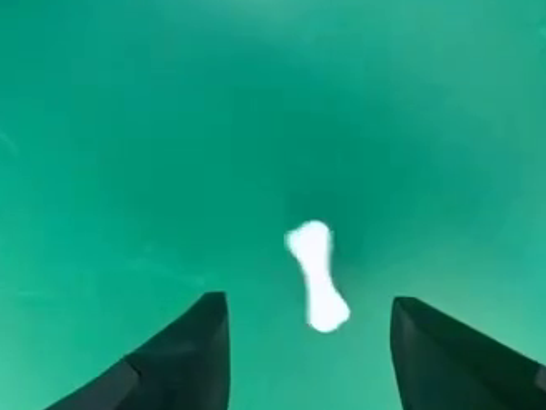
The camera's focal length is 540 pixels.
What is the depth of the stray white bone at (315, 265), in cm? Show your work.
Real size ~ 2.7 cm
Opposite edges: (304, 223), (334, 330)
Apparent size = sqrt((334 - 304)**2 + (330 - 223)**2) = 111 px
Depth = focal length * real size / apparent size = 540 * 2.7 / 111 = 13.1 cm
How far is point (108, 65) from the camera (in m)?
0.112
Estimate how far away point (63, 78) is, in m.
0.112
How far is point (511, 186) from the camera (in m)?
0.120
